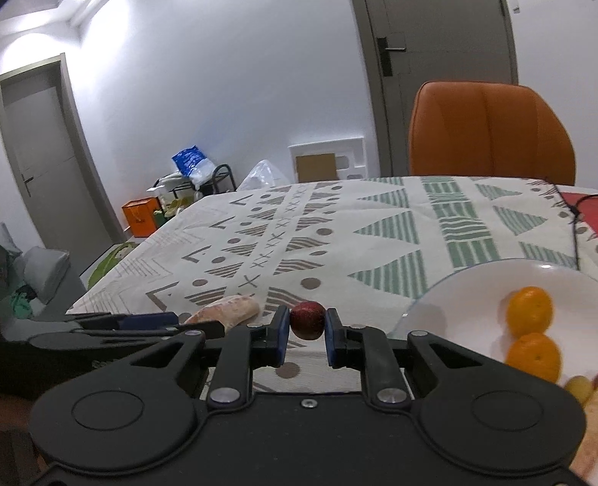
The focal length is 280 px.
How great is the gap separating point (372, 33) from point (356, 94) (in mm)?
382

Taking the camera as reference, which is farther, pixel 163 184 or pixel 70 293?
pixel 163 184

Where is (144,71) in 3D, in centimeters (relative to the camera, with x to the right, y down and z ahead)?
(-120.2, -131.2, 165.9)

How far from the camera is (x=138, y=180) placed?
88.59 inches

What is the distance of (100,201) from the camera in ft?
7.238

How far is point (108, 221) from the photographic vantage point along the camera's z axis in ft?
7.584

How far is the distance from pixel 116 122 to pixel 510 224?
2745 mm

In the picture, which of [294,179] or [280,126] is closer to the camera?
[280,126]

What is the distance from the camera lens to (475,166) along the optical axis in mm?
583

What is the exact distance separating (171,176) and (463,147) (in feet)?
6.132

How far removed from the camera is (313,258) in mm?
301

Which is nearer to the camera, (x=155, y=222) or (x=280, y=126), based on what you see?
(x=280, y=126)

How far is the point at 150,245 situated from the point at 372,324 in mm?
395

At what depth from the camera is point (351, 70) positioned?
1356 millimetres

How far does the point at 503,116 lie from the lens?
532 mm

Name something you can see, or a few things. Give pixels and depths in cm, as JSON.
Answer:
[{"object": "white plate", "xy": [472, 292], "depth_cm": 17.9}, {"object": "small red fruit", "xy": [307, 320], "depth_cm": 12.6}]

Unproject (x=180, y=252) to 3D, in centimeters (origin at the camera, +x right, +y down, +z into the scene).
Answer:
(-17.5, 1.3, 39.5)

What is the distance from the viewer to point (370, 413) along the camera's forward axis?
50 millimetres
